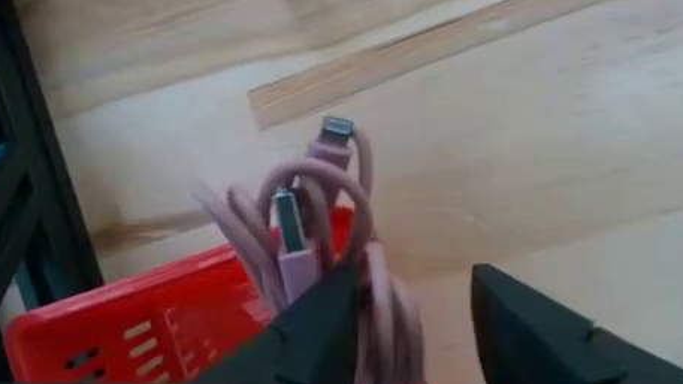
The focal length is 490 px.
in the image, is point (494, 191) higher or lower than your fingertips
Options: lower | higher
higher
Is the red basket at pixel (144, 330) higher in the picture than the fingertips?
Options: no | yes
no
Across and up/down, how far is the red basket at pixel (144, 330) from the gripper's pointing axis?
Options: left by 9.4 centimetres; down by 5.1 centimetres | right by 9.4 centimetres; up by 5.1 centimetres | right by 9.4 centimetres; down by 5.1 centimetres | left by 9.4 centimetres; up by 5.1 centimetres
left by 9.4 centimetres; down by 5.1 centimetres
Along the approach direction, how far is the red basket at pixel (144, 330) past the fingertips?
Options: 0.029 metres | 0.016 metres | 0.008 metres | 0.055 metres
0.055 metres
